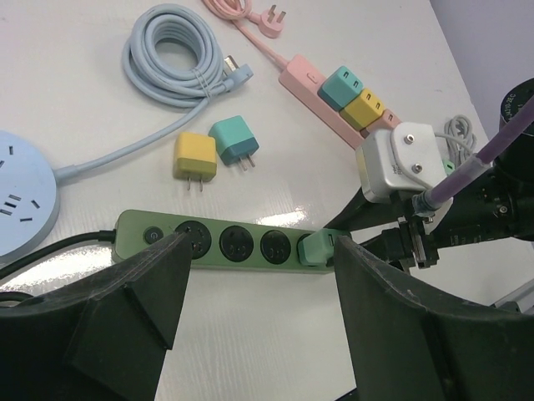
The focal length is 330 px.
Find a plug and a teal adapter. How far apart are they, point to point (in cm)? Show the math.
Plug: at (195, 154), depth ≈ 33.6 cm
Teal adapter: at (315, 248), depth ≈ 33.2 cm
Offset in the image plane ≈ 15.6 cm
Depth offset = 33.6 - 33.2 = 0.4 cm
Straight-line distance = √(offset in the image plane² + depth offset²) = √(15.6² + 0.4²) = 15.6 cm
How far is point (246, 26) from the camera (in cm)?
46.6
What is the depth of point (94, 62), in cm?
34.1
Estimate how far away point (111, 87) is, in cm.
34.1
